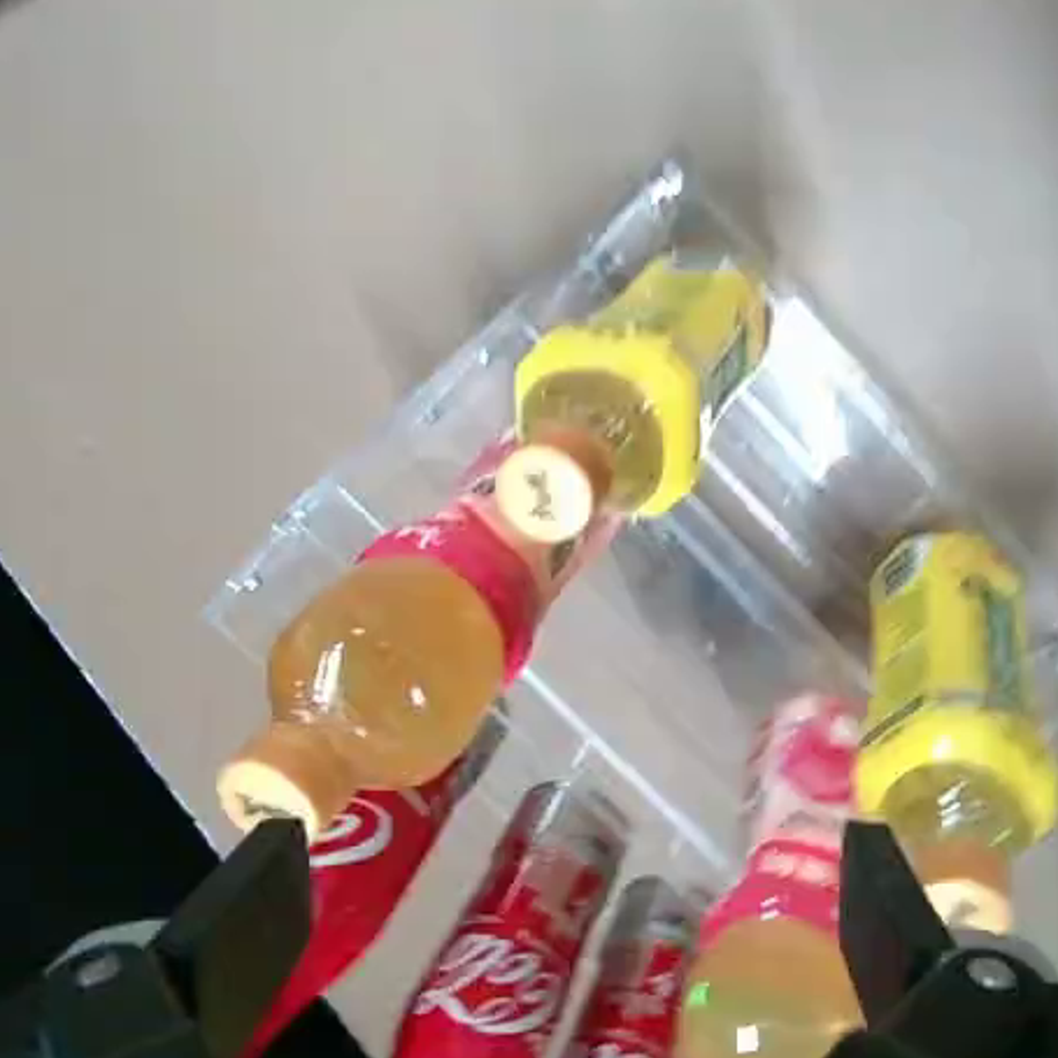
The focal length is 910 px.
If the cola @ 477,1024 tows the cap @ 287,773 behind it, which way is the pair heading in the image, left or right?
right
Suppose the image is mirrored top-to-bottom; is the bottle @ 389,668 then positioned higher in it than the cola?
no
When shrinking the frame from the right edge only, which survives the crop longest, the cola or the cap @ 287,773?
the cap
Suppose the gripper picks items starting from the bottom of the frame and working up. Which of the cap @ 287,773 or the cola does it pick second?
the cap
